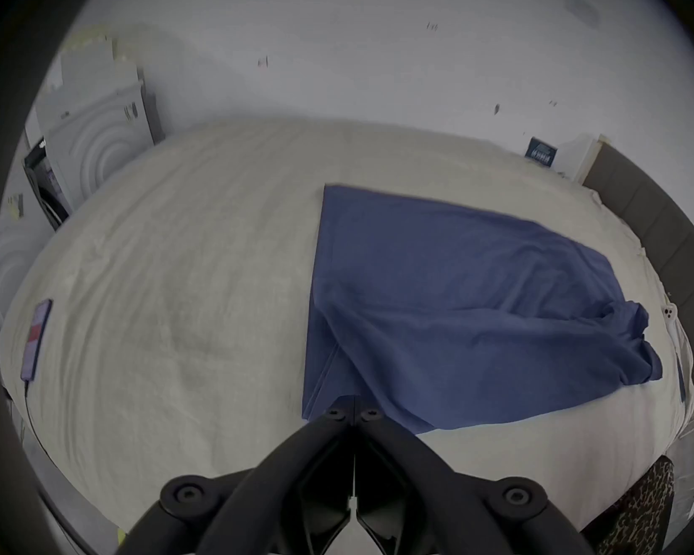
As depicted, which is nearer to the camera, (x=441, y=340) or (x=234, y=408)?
(x=234, y=408)

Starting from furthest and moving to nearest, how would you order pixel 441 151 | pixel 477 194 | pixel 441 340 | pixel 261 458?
pixel 441 151 > pixel 477 194 > pixel 441 340 > pixel 261 458

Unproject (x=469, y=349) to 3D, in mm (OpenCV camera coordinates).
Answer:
(128, 74, 221)

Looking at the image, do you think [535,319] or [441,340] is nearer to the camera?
[441,340]

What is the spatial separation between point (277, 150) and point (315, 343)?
19.73 inches

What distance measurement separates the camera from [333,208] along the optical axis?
351 millimetres

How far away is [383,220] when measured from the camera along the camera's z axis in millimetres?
340

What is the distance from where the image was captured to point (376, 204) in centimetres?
36.6

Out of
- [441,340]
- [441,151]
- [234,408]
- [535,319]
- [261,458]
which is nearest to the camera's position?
[261,458]

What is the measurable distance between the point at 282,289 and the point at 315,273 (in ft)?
0.138

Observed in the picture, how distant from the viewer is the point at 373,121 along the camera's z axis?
2.832ft

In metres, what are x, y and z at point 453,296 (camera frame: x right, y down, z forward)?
(0.126, 0.021, 0.262)

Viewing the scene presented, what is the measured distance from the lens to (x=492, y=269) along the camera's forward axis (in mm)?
298

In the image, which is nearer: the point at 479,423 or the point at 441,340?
the point at 479,423

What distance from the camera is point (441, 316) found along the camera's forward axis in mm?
244

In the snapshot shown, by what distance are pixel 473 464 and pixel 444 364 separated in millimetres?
104

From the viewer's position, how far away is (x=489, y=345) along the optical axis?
0.224m

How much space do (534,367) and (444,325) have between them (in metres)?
0.128

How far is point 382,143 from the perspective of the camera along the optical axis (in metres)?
0.588

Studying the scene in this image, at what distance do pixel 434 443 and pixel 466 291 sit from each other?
0.181m

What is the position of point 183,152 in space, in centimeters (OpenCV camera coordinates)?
(-50.2, -39.3, 55.7)

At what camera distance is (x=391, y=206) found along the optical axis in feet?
1.203

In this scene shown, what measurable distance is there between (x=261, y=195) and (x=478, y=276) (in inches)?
14.03
